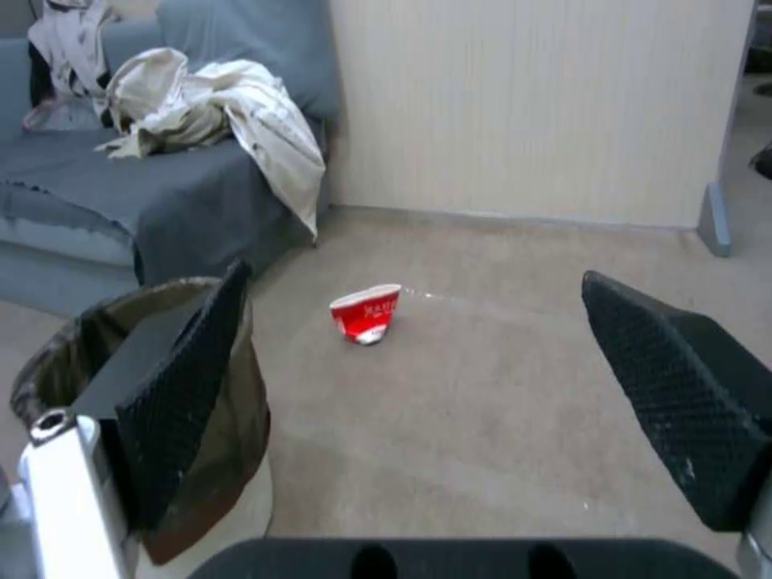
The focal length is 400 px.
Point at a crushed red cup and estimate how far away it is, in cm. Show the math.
Position in the image: (363, 314)
Edges: (337, 327), (395, 307)
Size in pixels = sqrt((395 - 337)^2 + (327 - 307)^2) = 61 px
Actual size ≈ 13.2 cm
Distance from the camera = focal length * actual size / size in pixels = 400 * 13.2 / 61 = 86.6 cm
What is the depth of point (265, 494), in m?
0.56
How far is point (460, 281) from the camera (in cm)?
101.5
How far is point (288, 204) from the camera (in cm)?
113.3
